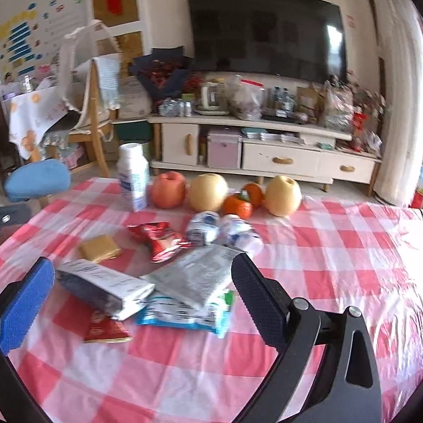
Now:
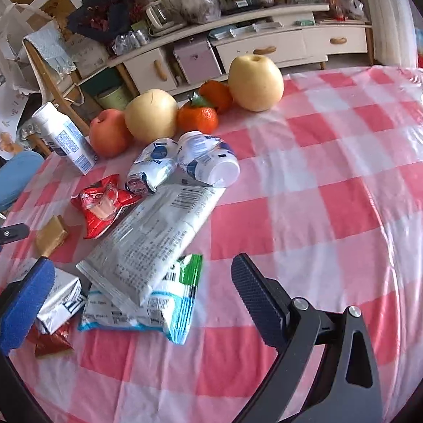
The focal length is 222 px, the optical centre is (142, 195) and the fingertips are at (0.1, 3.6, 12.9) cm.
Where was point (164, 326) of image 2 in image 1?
[213, 325]
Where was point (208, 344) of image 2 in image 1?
[234, 342]
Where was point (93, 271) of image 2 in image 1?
[160, 283]
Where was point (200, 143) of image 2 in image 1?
[240, 225]
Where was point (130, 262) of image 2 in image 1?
[197, 282]
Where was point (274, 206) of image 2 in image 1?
[277, 275]
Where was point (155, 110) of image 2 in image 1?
[216, 191]
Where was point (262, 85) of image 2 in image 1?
[286, 199]
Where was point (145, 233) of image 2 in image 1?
[205, 267]
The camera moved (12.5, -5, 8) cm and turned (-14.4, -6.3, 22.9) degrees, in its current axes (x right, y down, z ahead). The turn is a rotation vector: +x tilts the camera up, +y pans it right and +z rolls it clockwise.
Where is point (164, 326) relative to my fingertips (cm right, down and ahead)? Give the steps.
Match in image 1: (213, 325)
Lens distortion: too large to triangulate
Depth ≈ 13.6 cm
Right of the camera ≈ 1.5 cm
Down from the camera ≈ 9.3 cm
Offset = (right, down, depth) − fingertips = (1.5, 9.3, 13.6) − (0.1, 3.6, 12.9) = (1.4, 5.7, 0.7) cm
Would the fingertips close on that exact spot? no
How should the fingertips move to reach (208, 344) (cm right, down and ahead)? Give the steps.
Match in image 1: (234, 342)
Lens distortion: noticeable, but triangulation still works here
Corrected for the turn = (234, 342) rotated by (14.4, 6.3, -22.9) degrees = (291, 232)
Disparity in y = 232 − 344 = -112 px
Pixels from centre = 232 − 195 = 37 px
Depth = (focal length × move down − pixels from centre × move ahead) / disparity = (222 × (-5) − 37 × 8) / (-112) = (-1110 − 296) / (-112) = -1406 / (-112) = 12.6 cm
Right of the camera ≈ 4.7 cm
Down from the camera ≈ 10.6 cm
Offset = (right, down, depth) − fingertips = (4.7, 10.6, 12.6) − (0.1, 3.6, 12.9) = (4.6, 7.0, -0.3) cm
Would the fingertips close on that exact spot? no
